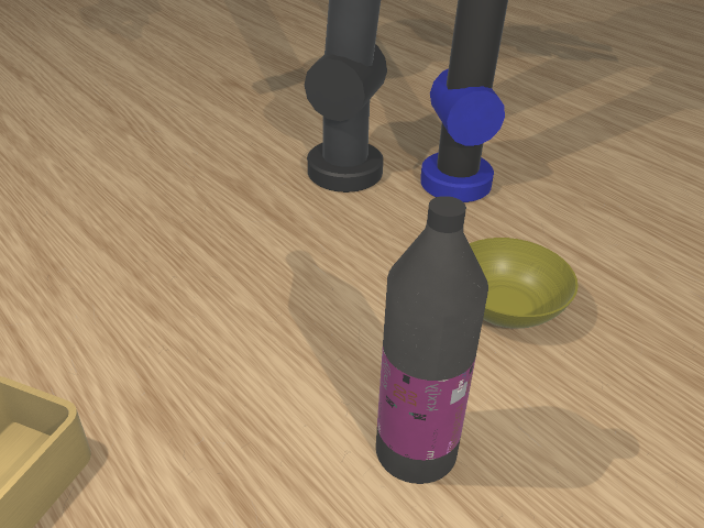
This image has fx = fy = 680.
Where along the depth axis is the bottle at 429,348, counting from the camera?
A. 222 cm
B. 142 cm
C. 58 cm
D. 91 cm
C
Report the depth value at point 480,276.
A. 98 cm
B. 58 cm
B
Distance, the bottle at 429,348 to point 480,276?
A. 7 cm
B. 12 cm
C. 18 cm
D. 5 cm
A
